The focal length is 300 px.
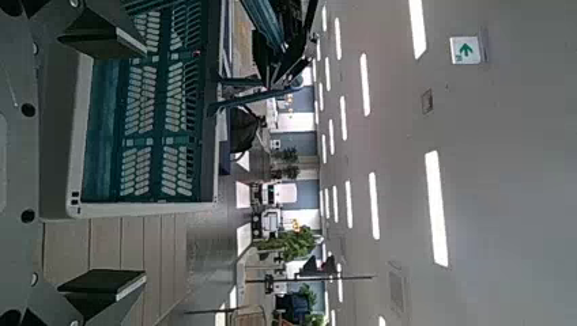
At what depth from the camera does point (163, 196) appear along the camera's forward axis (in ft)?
1.297

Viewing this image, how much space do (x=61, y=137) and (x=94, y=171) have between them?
0.612 feet

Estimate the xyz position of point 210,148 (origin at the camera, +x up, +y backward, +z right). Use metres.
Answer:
(0.023, -0.409, -0.110)

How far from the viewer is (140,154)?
0.405 metres

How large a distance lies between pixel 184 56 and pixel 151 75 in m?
0.054

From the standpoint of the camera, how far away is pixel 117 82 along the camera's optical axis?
1.359ft

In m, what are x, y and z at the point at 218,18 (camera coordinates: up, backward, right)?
(0.218, -0.433, -0.105)

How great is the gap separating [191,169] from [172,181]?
0.099 ft

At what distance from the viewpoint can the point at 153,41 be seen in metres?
0.425

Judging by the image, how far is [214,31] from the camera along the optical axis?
42.9 cm

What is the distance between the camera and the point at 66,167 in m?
0.213

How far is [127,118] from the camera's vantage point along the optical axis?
1.340 ft

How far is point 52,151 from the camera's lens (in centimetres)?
21.3

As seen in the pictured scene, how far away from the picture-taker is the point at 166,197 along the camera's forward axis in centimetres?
39.5

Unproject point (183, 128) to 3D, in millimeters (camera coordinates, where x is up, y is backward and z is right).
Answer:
(51, -410, -149)
